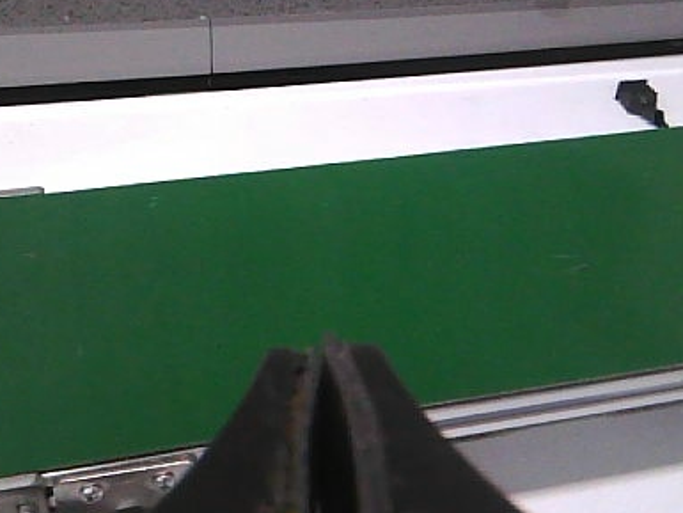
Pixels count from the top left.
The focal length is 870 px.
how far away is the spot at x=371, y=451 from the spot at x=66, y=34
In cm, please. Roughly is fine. 52 centimetres.
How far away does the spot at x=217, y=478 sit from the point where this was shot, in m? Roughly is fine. 0.08 metres.
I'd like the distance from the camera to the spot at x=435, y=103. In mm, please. 598 millimetres.
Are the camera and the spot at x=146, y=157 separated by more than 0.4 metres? Yes.
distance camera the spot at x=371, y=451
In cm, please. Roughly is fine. 9 centimetres.
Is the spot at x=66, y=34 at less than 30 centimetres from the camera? No.
